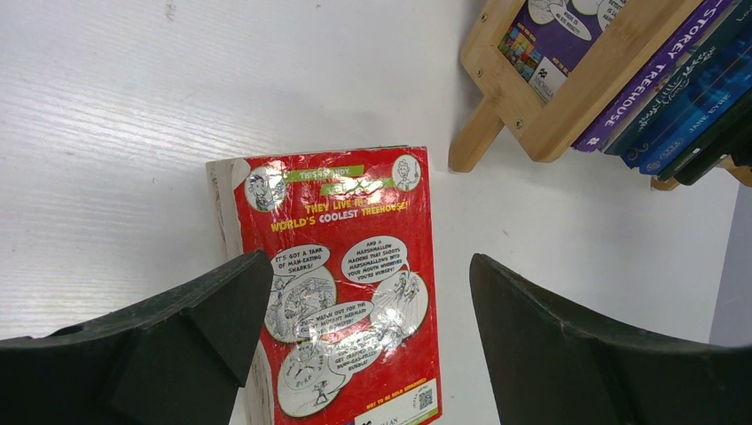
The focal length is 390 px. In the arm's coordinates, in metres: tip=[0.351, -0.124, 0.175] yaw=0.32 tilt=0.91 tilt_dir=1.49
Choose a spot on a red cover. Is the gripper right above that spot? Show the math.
Red cover: at (335, 205)
Where the gripper would land: (316, 238)
Error right in the picture ≈ 0.012 m
Error up in the picture ≈ 0.017 m
Picture right, in the arm's axes = (cos(yaw), sin(yaw)) = (cos(0.32), sin(0.32)) = (0.949, 0.315)
Picture up, in the arm's axes = (-sin(yaw), cos(yaw)) = (-0.315, 0.949)
Move = error right * picture right + error up * picture up = 0.012 * (0.949, 0.315) + 0.017 * (-0.315, 0.949) = (0.006, 0.020) m
New position = tip + move = (0.351, -0.124) + (0.006, 0.020) = (0.357, -0.104) m
Length of the move = sqrt(0.006^2 + 0.020^2) = 0.021 m
Lined up (within 0.02 m)? 0.021 >= 0.02, so no
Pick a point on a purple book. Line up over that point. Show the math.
Purple book: at (630, 99)
Where the gripper would land: (316, 238)
Error right in the picture ≈ 0.195 m
Error up in the picture ≈ 0.085 m
Picture right, in the arm's axes = (cos(yaw), sin(yaw)) = (cos(0.32), sin(0.32)) = (0.949, 0.315)
Picture up, in the arm's axes = (-sin(yaw), cos(yaw)) = (-0.315, 0.949)
Move = error right * picture right + error up * picture up = 0.195 * (0.949, 0.315) + 0.085 * (-0.315, 0.949) = (0.158, 0.142) m
New position = tip + move = (0.351, -0.124) + (0.158, 0.142) = (0.509, 0.018) m
Length of the move = sqrt(0.158^2 + 0.142^2) = 0.212 m
Already lined up (within 0.02 m)? 0.212 >= 0.02, so no
